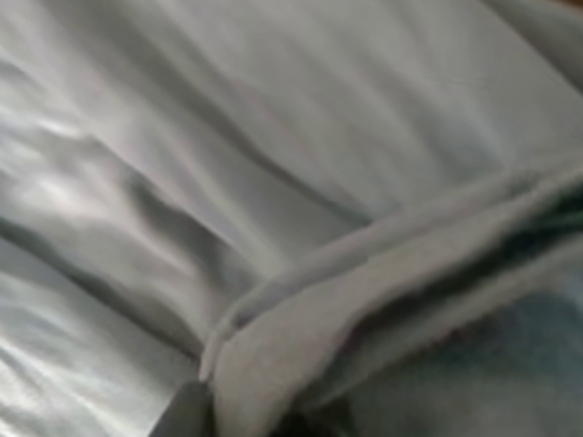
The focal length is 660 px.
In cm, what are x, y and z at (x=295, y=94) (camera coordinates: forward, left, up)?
(16.8, -0.1, 3.2)

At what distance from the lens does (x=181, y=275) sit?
7.31 inches

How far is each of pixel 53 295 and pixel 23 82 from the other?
6.5 centimetres

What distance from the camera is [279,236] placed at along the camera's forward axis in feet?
0.569

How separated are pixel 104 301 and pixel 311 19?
0.331 ft

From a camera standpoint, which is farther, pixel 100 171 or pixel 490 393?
pixel 100 171

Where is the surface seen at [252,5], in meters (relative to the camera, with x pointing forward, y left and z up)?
(0.166, 0.010, 0.055)

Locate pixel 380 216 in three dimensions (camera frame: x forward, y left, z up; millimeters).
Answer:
(167, -22, 1)

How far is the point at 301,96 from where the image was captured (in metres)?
0.168

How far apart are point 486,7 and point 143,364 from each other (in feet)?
0.438

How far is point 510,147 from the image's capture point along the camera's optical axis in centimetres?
15.5

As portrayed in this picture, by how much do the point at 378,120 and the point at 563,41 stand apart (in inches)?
1.76

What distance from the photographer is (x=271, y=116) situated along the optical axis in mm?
171

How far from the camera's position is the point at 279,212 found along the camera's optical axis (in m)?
0.174

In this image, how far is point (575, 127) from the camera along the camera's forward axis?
152 millimetres

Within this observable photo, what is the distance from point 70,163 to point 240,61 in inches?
2.36

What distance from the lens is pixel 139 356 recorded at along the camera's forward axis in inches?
7.62

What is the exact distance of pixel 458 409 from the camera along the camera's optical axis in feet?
0.515

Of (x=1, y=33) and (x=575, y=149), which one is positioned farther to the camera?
(x=1, y=33)

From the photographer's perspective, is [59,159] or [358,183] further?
[59,159]

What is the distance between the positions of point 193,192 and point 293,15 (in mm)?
54
